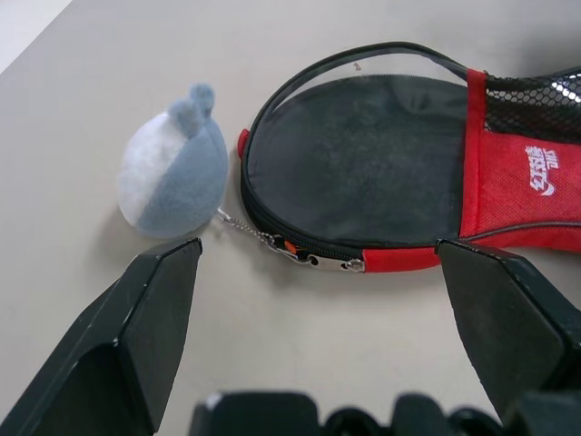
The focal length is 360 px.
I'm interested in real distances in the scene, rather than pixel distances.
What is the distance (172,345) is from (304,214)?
5.75 inches

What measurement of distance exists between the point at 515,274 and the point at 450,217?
149mm

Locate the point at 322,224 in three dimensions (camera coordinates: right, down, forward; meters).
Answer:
(0.019, 0.003, 0.211)

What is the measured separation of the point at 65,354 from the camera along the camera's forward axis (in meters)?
0.057

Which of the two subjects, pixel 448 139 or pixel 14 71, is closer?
pixel 448 139

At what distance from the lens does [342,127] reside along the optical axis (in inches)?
9.96

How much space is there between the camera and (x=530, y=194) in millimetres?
215

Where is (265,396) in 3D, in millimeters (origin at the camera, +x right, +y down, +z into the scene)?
(-4, 28, 57)

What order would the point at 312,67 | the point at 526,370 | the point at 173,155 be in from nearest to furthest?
the point at 526,370 → the point at 173,155 → the point at 312,67

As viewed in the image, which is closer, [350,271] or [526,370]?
[526,370]

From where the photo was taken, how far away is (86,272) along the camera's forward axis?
22.3 cm

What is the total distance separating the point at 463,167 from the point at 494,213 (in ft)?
0.119

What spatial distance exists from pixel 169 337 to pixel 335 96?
0.232 meters

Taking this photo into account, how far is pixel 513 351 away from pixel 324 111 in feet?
0.720

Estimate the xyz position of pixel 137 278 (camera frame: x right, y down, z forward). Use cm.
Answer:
(-3.0, 1.2, 7.0)

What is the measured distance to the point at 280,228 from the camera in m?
0.212

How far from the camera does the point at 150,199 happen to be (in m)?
0.188

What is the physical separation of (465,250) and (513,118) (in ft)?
0.665

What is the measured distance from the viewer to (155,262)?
0.076 meters

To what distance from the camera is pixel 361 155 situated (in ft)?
0.788

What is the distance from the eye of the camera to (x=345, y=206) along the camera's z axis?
0.219 m

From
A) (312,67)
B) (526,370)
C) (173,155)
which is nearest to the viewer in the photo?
(526,370)

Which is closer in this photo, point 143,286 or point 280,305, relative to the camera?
point 143,286
